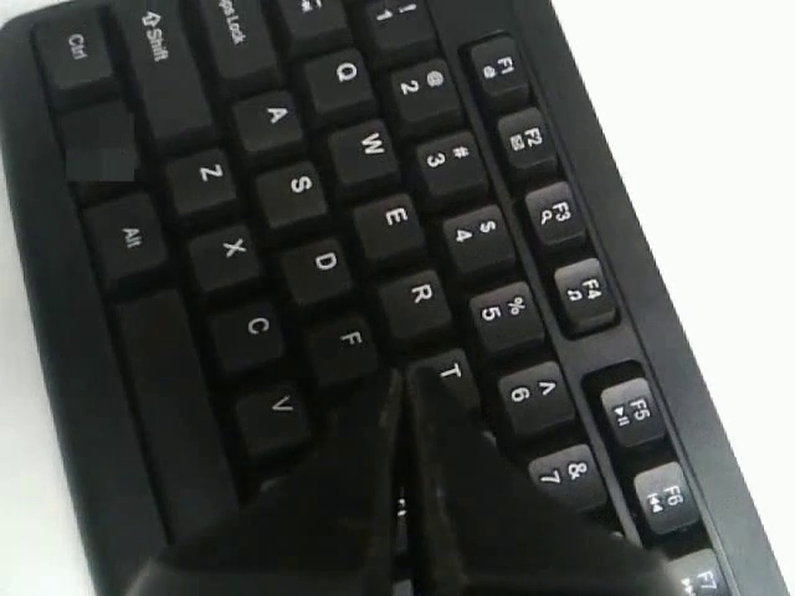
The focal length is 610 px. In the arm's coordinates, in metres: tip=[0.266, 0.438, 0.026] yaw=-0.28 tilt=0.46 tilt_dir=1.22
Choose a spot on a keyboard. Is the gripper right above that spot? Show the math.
Keyboard: pixel (280, 201)
Going straight down, the gripper lands at: (400, 434)
Offset right in the picture ≈ -0.029 m
Offset up in the picture ≈ 0.052 m
Picture right, in the arm's axes = (cos(yaw), sin(yaw)) = (cos(-0.28), sin(-0.28)) = (0.961, -0.276)
Picture up, in the arm's axes = (-sin(yaw), cos(yaw)) = (0.276, 0.961)
Move = offset right × picture right + offset up × picture up = -0.029 × (0.961, -0.276) + 0.052 × (0.276, 0.961) = (-0.014, 0.058) m
Target = tip + move = (0.266, 0.438) + (-0.014, 0.058) = (0.252, 0.496) m
Length of the move = √((-0.014)² + 0.058²) = 0.060 m
Lined up (within 0.02 m)? 0.060 ≥ 0.02, so no
